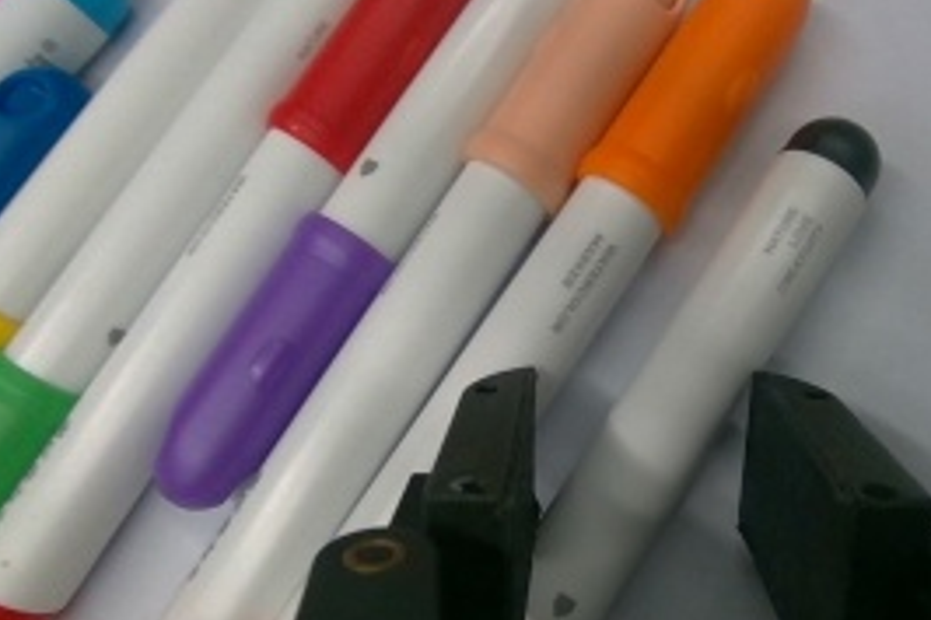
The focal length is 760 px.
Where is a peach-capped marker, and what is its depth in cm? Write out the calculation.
Position in the image: (596, 50)
Opposite edges: (382, 292), (460, 344)
Span in the image = sqrt((460 - 382)^2 + (344 - 292)^2) = 94 px
Physical span: about 1.4 cm
Distance from the camera = focal length * physical span / span in the image = 760 * 1.4 / 94 = 11.3 cm
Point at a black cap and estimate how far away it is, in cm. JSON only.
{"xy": [838, 138], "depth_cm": 11.1}
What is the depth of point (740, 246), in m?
0.11
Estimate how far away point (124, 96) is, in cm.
12.8
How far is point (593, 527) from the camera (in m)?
0.11
